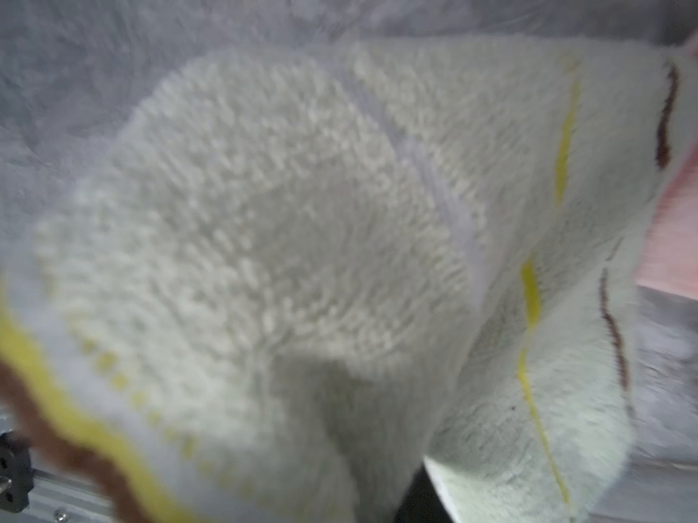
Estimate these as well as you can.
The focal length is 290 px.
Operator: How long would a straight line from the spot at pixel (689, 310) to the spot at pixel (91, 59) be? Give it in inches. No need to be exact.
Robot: about 14 inches
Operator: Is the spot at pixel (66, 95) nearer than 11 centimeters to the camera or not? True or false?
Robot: false
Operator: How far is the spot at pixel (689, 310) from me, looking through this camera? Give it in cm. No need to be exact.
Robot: about 15 centimeters
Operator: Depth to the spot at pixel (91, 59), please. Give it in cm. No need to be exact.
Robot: about 17 centimeters
